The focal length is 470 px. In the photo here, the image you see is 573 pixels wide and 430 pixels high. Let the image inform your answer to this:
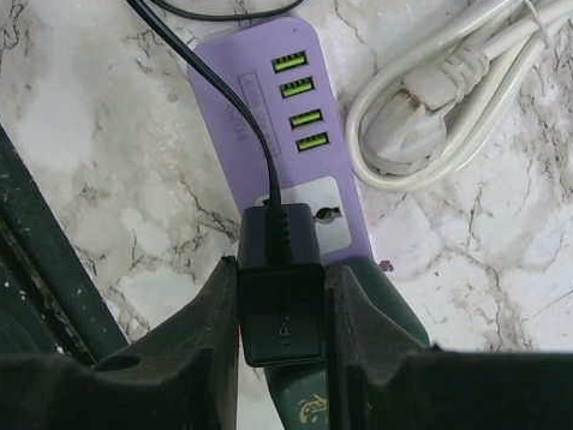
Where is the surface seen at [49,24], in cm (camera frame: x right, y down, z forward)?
(-9.2, -7.4, 18.6)

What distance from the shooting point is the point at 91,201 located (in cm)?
21.7

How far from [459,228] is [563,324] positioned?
104 mm

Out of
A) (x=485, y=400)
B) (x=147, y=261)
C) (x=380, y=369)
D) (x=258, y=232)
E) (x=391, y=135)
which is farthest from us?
(x=147, y=261)

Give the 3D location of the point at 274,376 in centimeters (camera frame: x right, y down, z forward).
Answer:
(-0.4, 5.4, 15.8)

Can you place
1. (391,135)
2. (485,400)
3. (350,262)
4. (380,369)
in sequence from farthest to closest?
(350,262), (391,135), (380,369), (485,400)

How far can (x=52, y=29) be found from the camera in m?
0.187

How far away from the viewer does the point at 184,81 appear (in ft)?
0.652

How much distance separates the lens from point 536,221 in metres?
0.242

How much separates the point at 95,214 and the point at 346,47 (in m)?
0.135

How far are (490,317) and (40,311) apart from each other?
0.243 metres

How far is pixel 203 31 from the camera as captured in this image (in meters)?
0.191

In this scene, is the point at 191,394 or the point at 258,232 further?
the point at 258,232

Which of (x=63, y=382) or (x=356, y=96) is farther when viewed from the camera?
(x=356, y=96)

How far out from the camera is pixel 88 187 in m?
0.214

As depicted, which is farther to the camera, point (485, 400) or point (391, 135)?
point (391, 135)

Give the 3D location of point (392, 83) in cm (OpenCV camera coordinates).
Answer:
(4.2, -5.2, 18.5)

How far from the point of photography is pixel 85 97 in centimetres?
19.8

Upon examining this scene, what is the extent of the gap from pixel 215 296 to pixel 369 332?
0.135 ft

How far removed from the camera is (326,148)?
0.605ft

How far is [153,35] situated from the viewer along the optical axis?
190mm

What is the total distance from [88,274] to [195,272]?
2.00 inches

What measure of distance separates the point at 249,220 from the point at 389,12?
10.8 cm
